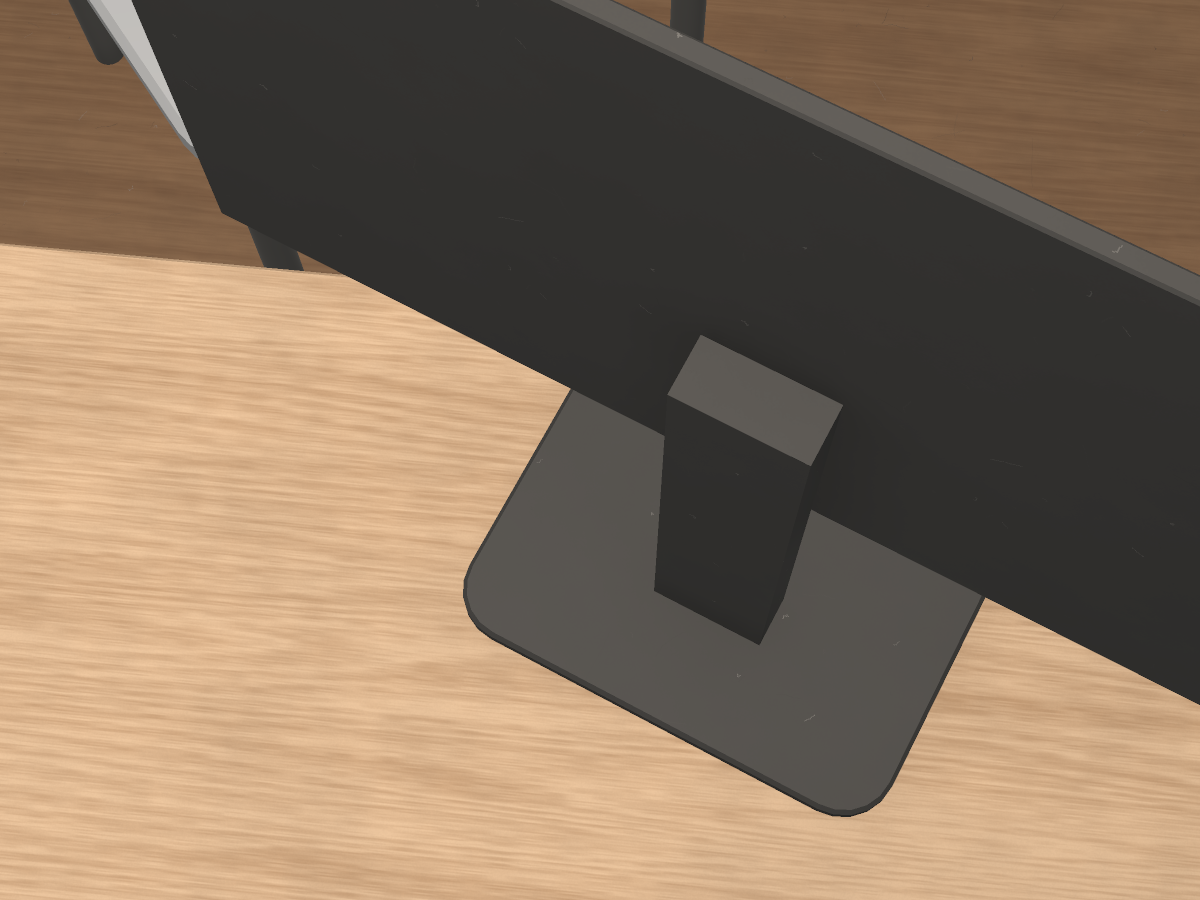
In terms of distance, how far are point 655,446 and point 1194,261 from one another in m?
1.02

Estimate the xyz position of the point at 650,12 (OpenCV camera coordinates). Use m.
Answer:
(0.047, -0.408, 1.952)

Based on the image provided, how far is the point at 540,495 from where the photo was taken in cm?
99.2

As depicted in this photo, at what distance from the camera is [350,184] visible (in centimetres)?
77.4

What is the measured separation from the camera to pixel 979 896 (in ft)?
3.09

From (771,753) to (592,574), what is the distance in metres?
0.12

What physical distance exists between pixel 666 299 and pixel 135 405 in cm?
39.1

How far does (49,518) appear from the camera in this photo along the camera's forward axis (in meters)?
1.00

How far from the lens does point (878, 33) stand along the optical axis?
6.377 feet

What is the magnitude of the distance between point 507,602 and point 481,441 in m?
0.08

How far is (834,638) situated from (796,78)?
105.5 centimetres

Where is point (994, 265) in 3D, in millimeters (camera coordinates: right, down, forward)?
(108, -51, 574)

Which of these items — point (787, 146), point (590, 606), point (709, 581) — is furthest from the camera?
point (590, 606)

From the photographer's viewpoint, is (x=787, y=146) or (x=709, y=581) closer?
(x=787, y=146)

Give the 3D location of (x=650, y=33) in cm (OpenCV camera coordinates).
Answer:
(1.4, -11.2, 56.2)

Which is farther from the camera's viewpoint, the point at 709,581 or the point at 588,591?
the point at 588,591

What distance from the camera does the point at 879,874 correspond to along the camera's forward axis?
94.5 centimetres

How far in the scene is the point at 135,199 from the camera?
6.222ft

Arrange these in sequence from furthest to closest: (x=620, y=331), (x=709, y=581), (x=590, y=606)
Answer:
(x=590, y=606)
(x=709, y=581)
(x=620, y=331)

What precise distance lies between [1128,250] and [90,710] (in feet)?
1.95

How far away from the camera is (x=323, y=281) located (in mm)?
1038

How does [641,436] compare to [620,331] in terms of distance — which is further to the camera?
[641,436]

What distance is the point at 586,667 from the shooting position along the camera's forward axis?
0.96 m
